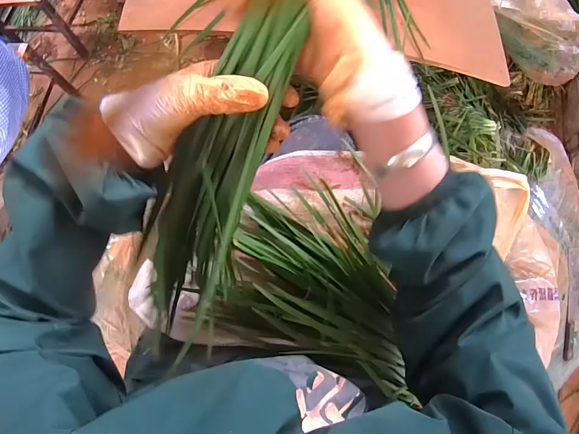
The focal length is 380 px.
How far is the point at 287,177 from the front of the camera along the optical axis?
1.513 feet

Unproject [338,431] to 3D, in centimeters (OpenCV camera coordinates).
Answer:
(3.6, 13.4, 21.0)

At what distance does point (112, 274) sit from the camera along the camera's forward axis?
1.857 feet

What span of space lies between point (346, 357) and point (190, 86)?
321mm

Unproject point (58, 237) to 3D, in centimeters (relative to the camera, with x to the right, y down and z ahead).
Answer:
(-16.9, 1.5, 24.0)

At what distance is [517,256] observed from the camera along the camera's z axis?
1.766 ft

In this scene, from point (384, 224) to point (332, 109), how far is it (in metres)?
0.104

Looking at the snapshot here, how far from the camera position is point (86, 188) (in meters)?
0.220

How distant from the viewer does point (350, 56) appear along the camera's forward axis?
23.0cm

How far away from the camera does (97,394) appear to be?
9.20 inches

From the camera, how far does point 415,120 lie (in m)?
0.257

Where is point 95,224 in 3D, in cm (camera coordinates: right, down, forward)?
(-13.7, 0.5, 24.3)

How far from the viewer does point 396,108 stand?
0.244 meters

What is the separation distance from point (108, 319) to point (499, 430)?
579mm

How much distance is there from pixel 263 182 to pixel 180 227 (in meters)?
0.181

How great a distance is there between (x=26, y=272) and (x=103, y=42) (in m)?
0.941

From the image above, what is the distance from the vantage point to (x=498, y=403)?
213mm
